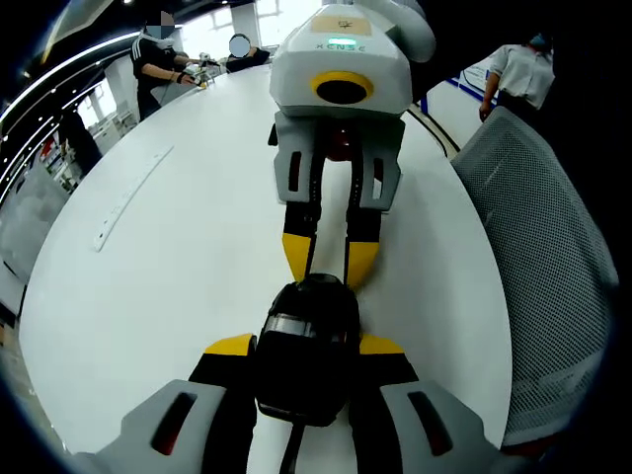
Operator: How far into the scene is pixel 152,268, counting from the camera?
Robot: ~19.6 centimetres.
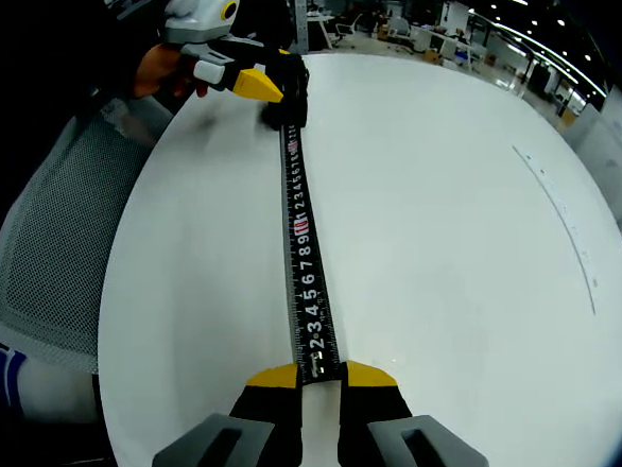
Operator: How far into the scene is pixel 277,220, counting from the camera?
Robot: ~16.9 centimetres.
